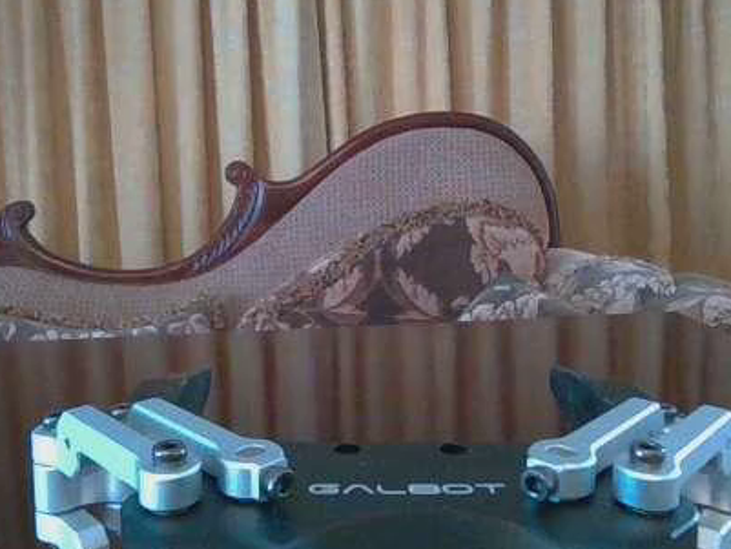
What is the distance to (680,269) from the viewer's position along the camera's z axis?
7.933 feet

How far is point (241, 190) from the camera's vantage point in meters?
1.801

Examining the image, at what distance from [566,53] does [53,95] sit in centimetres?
168.6

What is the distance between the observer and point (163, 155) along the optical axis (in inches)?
89.74

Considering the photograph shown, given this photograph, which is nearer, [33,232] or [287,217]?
[287,217]

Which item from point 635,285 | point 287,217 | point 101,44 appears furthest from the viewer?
point 101,44

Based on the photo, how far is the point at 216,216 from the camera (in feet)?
7.620

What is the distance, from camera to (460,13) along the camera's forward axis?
2.307 metres

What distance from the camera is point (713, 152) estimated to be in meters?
2.437

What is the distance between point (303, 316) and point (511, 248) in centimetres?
47.2

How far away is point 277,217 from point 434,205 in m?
0.399

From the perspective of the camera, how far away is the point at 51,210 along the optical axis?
7.471 feet

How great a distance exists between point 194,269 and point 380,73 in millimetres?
970

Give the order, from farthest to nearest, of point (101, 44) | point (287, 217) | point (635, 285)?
point (101, 44)
point (287, 217)
point (635, 285)

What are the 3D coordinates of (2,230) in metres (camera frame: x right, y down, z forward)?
(-0.911, -0.110, 1.759)

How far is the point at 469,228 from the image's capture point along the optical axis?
1558mm

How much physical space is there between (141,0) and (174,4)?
10.5 cm

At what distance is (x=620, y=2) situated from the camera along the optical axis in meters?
2.343

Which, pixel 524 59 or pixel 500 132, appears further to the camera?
pixel 524 59

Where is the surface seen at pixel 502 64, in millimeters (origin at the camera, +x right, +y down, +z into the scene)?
(458, -704, 2353)

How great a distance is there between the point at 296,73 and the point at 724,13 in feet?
4.793

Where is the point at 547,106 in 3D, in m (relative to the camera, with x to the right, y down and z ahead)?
(0.605, -0.560, 2.348)
